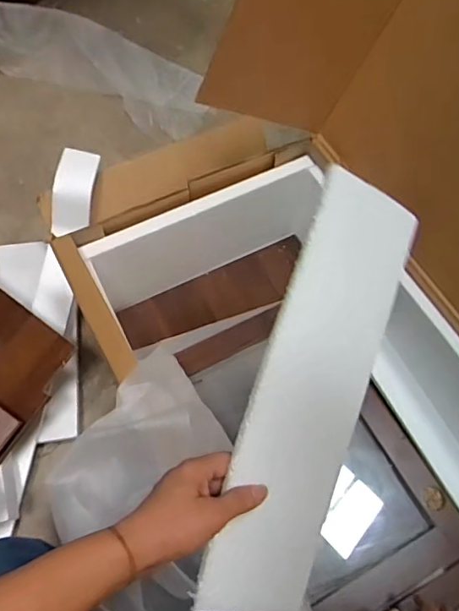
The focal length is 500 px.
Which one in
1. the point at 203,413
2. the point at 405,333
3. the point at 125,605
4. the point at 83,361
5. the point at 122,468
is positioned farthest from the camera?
the point at 83,361

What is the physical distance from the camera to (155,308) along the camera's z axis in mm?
915

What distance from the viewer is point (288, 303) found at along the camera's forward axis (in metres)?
0.434

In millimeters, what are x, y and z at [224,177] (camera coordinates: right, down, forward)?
(-8, -207, 809)

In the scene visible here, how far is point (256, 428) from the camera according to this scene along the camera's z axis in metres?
0.420

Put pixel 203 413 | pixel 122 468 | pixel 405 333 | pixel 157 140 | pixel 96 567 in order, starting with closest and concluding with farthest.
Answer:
pixel 96 567 < pixel 122 468 < pixel 203 413 < pixel 405 333 < pixel 157 140

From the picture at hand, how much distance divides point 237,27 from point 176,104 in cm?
56.8

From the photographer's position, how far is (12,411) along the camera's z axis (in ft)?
2.405

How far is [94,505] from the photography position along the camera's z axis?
572 mm

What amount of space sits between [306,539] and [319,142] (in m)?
0.625

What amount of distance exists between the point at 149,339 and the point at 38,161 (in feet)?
1.781

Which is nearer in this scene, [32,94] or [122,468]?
[122,468]

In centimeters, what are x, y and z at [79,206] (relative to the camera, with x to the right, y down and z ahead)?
(-26.9, -17.7, 88.7)

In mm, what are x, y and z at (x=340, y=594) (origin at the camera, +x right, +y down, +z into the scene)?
(159, 416, 710)

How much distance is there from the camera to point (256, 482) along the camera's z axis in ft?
1.376

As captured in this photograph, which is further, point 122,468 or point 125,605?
point 122,468

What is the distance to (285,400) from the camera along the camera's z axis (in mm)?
427

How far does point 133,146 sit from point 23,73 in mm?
384

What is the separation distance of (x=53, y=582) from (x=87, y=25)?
1373 millimetres

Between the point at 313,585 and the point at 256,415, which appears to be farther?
the point at 313,585

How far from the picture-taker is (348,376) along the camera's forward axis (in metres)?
0.456

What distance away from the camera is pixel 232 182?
81.5 cm

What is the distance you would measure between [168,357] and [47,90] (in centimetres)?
88.5
